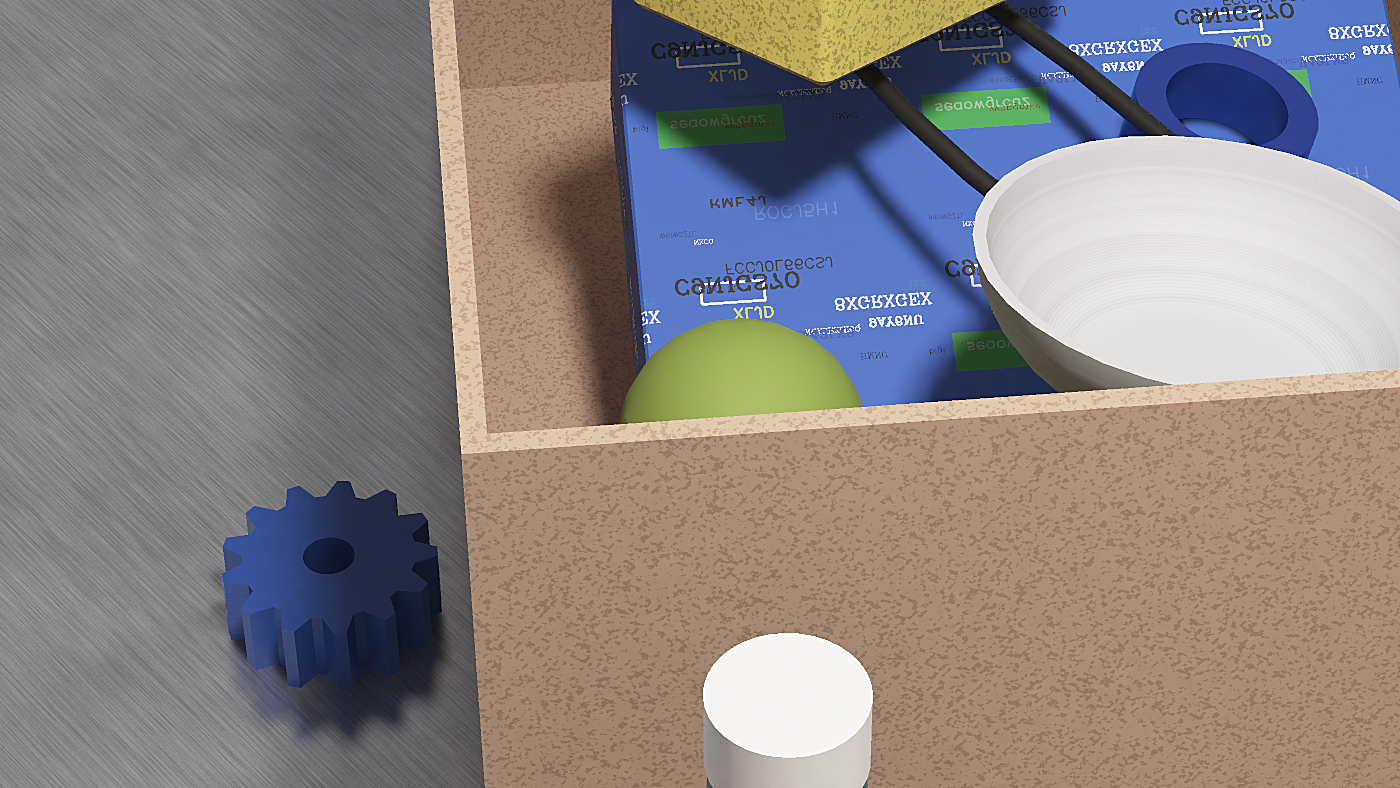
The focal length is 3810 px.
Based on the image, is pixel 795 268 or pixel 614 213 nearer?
pixel 795 268

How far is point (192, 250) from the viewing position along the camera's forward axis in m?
1.121

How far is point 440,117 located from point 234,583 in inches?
8.60

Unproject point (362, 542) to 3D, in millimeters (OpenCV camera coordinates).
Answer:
(-89, 39, 1000)

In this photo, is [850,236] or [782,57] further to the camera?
[850,236]

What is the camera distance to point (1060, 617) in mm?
781

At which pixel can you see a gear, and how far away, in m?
(331, 585), 0.988 m

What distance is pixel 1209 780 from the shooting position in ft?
2.688

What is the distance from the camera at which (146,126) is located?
1.165 meters

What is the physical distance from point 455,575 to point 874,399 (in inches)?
5.26

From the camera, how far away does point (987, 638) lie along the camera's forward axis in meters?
0.783

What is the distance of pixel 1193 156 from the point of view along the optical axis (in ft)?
2.944

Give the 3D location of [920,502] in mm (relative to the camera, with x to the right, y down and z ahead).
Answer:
(44, 22, 755)

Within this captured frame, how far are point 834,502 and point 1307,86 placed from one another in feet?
0.989

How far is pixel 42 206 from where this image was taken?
1137 mm

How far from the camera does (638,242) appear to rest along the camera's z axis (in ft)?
3.207

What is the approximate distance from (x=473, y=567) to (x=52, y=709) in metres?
0.266

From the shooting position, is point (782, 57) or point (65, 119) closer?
point (782, 57)
